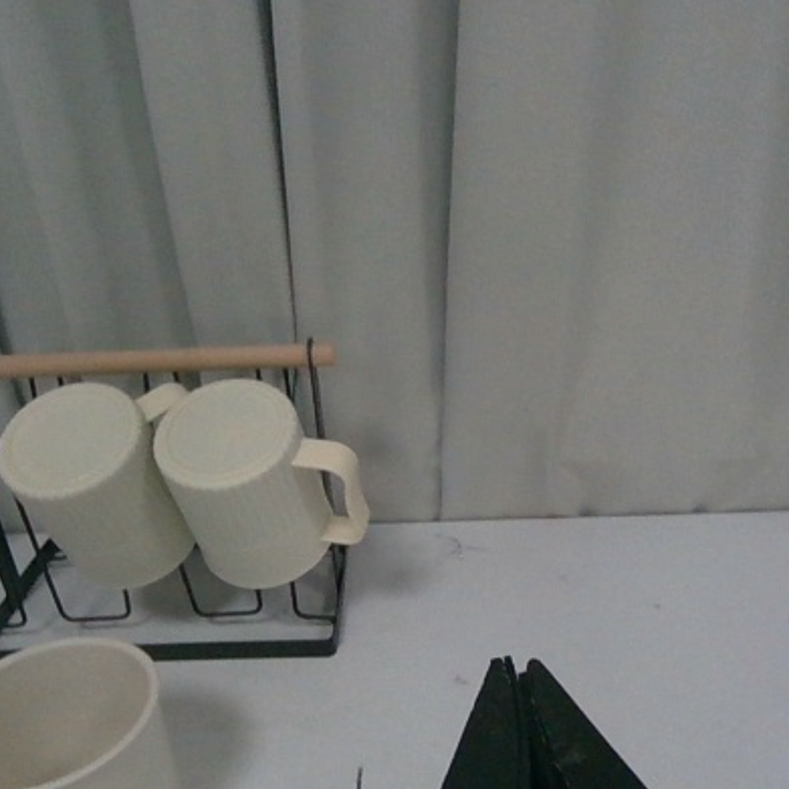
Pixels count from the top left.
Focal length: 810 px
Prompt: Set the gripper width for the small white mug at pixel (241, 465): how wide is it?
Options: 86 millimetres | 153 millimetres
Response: 86 millimetres

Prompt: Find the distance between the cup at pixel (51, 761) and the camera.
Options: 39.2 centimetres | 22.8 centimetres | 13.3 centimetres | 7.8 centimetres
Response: 39.2 centimetres

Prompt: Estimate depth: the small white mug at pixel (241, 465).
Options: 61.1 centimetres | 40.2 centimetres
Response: 40.2 centimetres

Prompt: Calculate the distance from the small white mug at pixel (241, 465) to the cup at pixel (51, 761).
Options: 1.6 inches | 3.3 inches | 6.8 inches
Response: 6.8 inches

